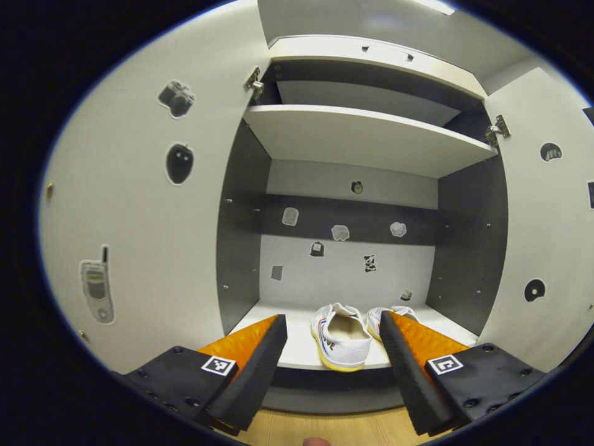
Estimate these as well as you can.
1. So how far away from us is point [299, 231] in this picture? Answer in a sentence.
I'd estimate 51.4cm.
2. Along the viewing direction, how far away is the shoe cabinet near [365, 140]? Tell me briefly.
Depth: 32.8cm.
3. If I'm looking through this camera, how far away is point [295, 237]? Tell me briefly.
51.6cm from the camera.
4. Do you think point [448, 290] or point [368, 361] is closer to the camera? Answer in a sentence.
Point [368, 361] is closer to the camera.
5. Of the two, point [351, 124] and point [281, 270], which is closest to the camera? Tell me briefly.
Should be point [351, 124].
